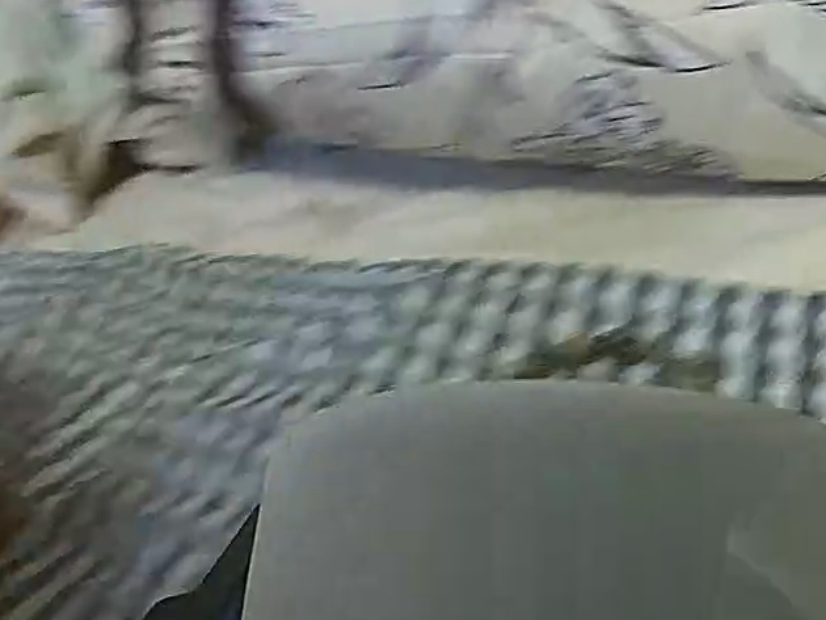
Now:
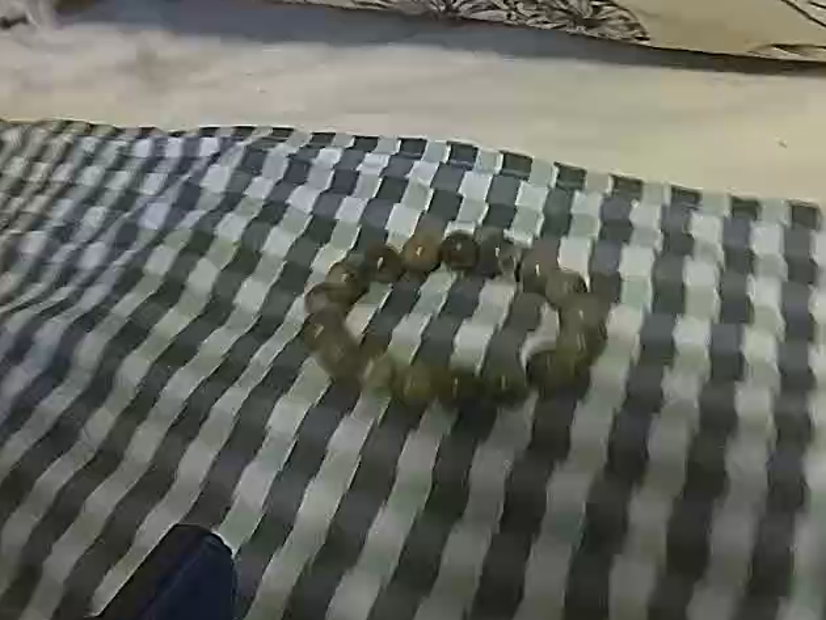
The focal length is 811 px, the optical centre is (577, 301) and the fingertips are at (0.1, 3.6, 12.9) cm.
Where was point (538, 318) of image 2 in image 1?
[666, 391]
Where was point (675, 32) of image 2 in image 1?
[759, 167]
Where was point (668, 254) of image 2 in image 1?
[760, 338]
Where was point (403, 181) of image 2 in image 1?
[560, 298]
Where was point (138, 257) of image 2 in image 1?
[357, 361]
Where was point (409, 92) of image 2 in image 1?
[554, 228]
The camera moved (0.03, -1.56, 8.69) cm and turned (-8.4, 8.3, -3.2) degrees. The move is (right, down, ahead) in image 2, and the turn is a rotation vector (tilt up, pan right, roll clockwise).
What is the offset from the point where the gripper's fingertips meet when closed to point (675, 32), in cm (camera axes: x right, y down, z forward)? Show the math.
Same point in image 1: (759, 167)
Lens distortion: too large to triangulate
Depth by eye ≈ 28.6 cm
Right of the camera ≈ 3.6 cm
Down from the camera ≈ -9.9 cm
Offset = (right, down, depth) - fingertips = (3.6, -9.9, 28.6) - (0.1, 3.6, 12.9) = (3.5, -13.5, 15.7) cm
Between the fingers? no
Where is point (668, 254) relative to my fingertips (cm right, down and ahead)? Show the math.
Same point in image 1: (760, 338)
Lens distortion: small
With the camera's turn undone = (760, 338) rotated by (8.4, -8.3, 3.2) degrees = (641, 226)
Shift in y = 226 - 254 = -28 px
Pixels from centre = 226 - 301 = -75 px
Depth = (focal length · move down - pixels from centre · move ahead) / shift = (811 · (-1.56) - (-75) · 8.69) / (-28) = (-1265.16 - (-651.75)) / (-28) = -613.41 / (-28) = 21.9 cm
Right of the camera = (x - centre x) · depth / focal length = (668 - 577) · 21.9 / 811 = 2.5 cm
Down from the camera = (y - centre y) · depth / focal length = (254 - 301) · 21.9 / 811 = -1.3 cm
Offset = (right, down, depth) - fingertips = (2.5, -1.3, 21.9) - (0.1, 3.6, 12.9) = (2.4, -4.9, 9.0) cm
Between the fingers? no
